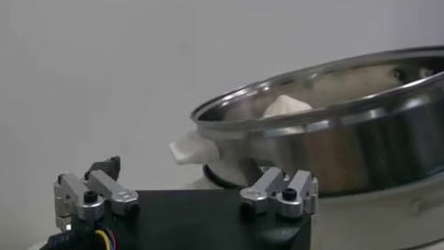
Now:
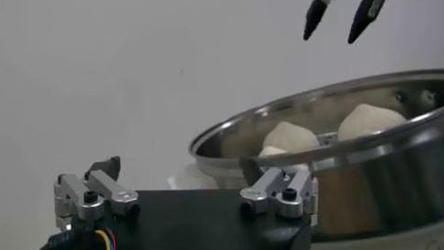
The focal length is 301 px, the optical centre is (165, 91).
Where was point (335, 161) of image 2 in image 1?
[328, 123]
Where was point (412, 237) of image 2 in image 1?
[396, 195]
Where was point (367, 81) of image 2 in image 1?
[368, 58]
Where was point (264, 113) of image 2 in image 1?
[266, 88]
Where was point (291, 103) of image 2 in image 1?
[292, 78]
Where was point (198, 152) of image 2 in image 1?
[200, 118]
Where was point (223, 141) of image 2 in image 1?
[224, 113]
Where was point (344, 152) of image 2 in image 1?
[337, 115]
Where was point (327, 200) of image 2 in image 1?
[320, 159]
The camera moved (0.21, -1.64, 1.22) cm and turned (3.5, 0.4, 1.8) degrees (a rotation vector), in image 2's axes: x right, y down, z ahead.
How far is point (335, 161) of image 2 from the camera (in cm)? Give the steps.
Match in image 1: (328, 123)
Lens distortion: small
Without the rotation = (328, 123) rotated by (-3.5, -0.4, -1.8) degrees = (328, 136)
Disparity in y = 136 - 161 = -25 px
Pixels from centre = 136 - 91 = 45 px
Depth = (focal length · move down - pixels from centre · move ahead) / disparity = (301 · (-1.64) - 45 · 1.22) / (-25) = (-493.64 - 54.9) / (-25) = -548.54 / (-25) = 21.9 cm
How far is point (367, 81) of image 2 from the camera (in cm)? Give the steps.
Match in image 1: (368, 58)
Lens distortion: small
Without the rotation = (368, 58) rotated by (-3.5, -0.4, -1.8) degrees = (363, 70)
Disparity in y = 70 - 81 = -11 px
Pixels from centre = 70 - 91 = -21 px
Depth = (focal length · move down - pixels from centre · move ahead) / disparity = (301 · (-1.64) - (-21) · 1.22) / (-11) = (-493.64 - (-25.62)) / (-11) = -468.02 / (-11) = 42.5 cm
